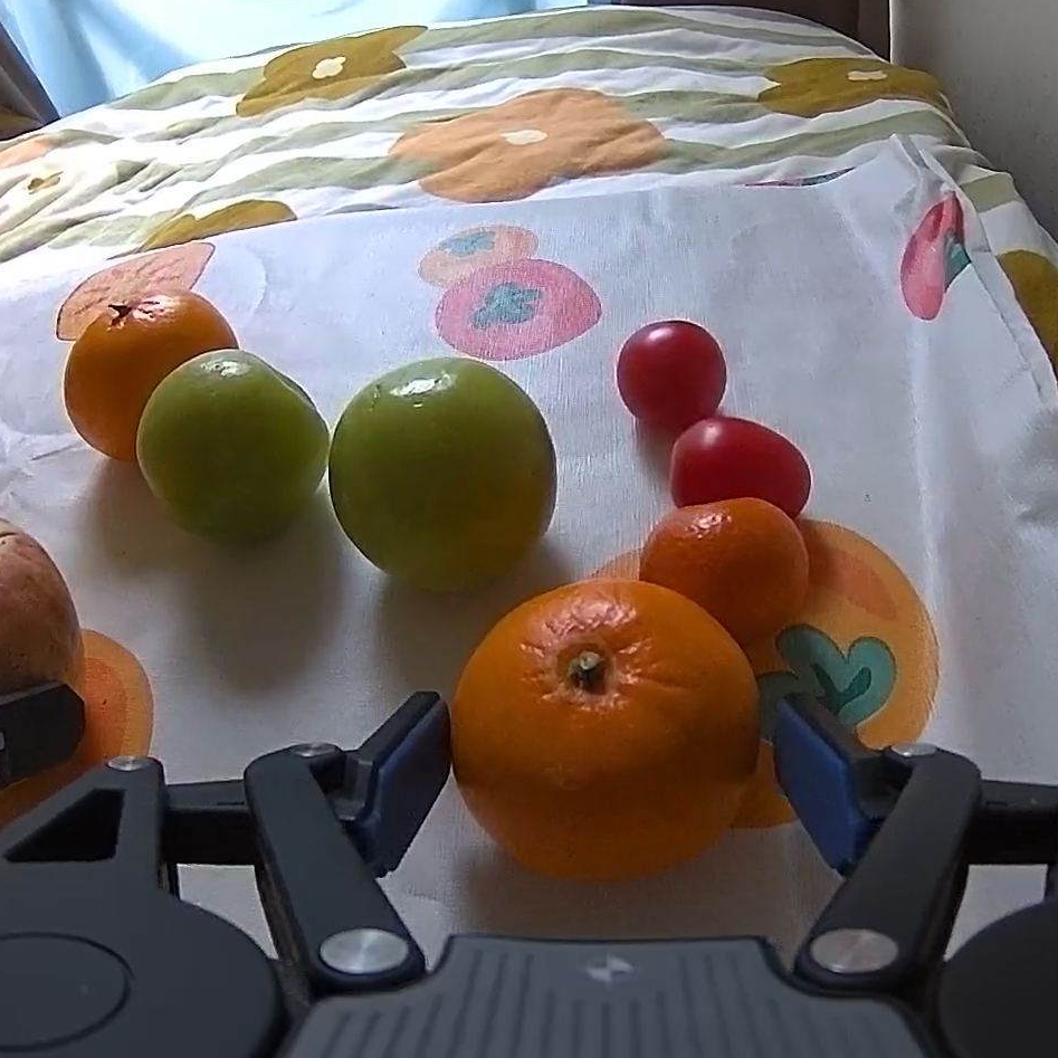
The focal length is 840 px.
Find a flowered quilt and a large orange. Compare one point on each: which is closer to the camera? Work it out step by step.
Flowered quilt: pixel (579, 101), depth: about 85.7 cm
Large orange: pixel (603, 711), depth: about 11.8 cm
Depths: 11.8 < 85.7
Answer: large orange
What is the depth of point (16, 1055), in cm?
3.6
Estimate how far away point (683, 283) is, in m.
0.29
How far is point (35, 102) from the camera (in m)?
1.28
